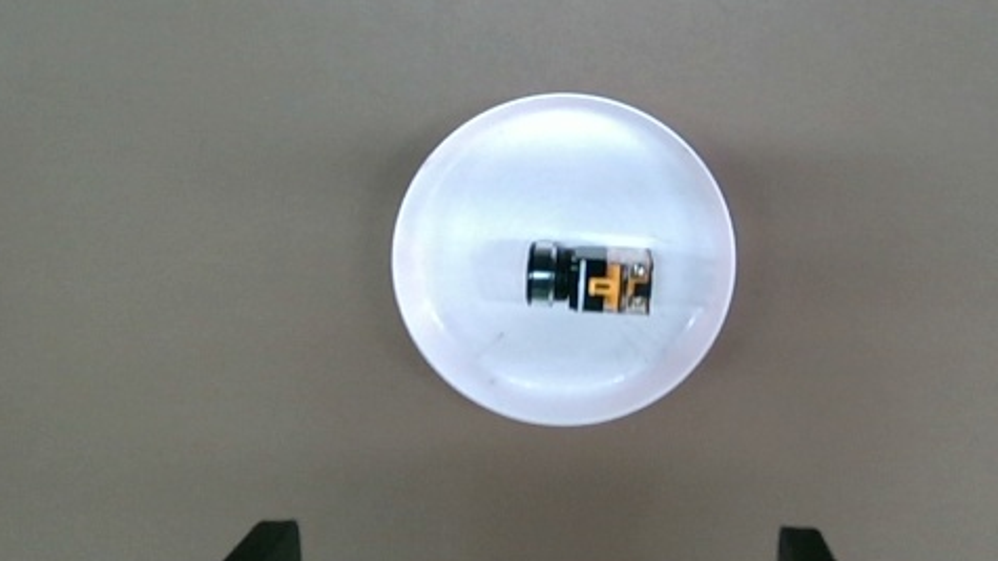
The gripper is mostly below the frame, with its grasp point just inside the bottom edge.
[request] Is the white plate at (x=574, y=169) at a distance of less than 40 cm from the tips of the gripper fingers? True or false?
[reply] true
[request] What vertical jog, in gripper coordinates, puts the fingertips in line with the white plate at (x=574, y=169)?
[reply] up by 7.2 cm
